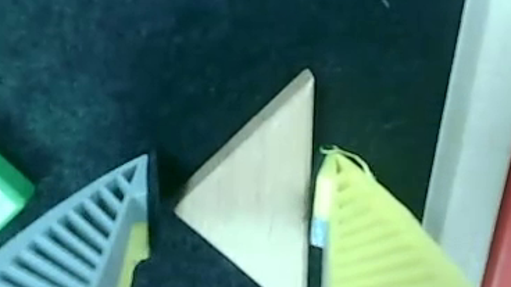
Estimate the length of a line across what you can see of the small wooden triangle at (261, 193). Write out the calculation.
Real size ~ 2.3 cm
Edges: (184, 190), (310, 195)
Size in pixels = sqrt((310 - 184)**2 + (195 - 190)**2) = 126 px
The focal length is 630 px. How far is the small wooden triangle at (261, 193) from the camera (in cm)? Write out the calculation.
Depth = focal length * real size / size in pixels = 630 * 2.3 / 126 = 11.5 cm
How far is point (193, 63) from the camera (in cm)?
11.2
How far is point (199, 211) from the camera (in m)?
0.12
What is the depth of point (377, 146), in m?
0.12
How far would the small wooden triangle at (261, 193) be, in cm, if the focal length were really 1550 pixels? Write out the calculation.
Depth = focal length * real size / size in pixels = 1550 * 2.3 / 126 = 28.3 cm
